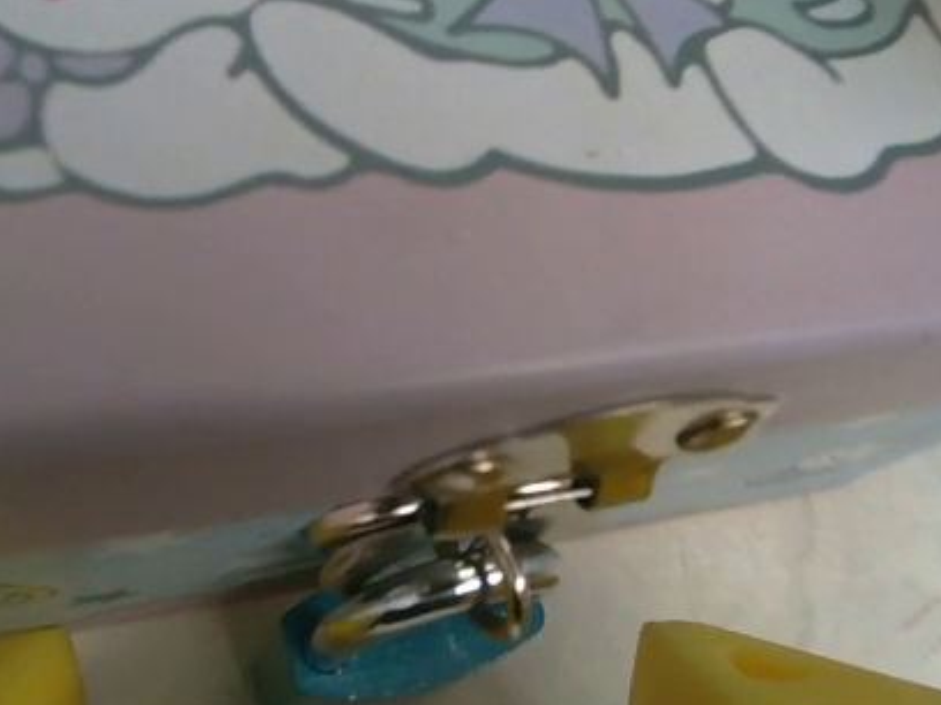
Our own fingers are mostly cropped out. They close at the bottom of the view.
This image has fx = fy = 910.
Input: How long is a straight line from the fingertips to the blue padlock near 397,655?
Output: It measures 1.2 centimeters.
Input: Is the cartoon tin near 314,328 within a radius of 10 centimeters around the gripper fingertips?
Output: Yes.
